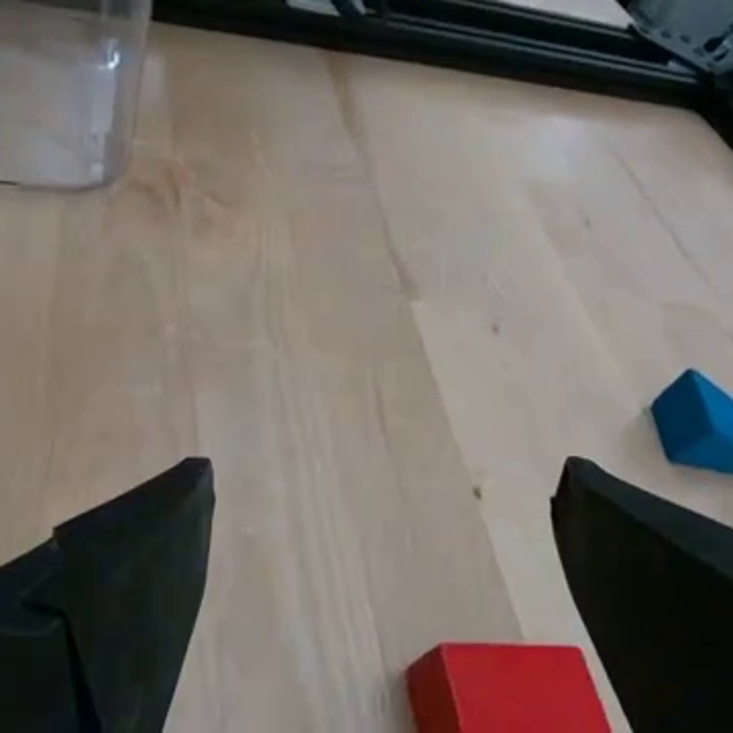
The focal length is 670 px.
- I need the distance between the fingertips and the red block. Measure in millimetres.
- 100mm.
